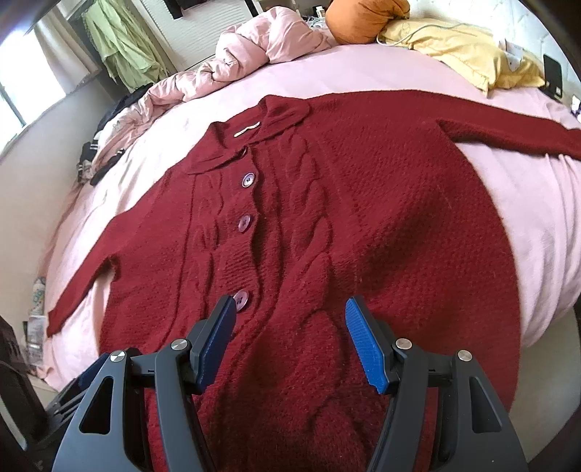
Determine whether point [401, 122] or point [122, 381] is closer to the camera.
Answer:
Point [122, 381]
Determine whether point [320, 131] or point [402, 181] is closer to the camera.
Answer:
Point [402, 181]
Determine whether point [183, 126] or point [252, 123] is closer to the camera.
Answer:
Point [252, 123]
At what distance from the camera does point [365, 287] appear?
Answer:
15.2cm
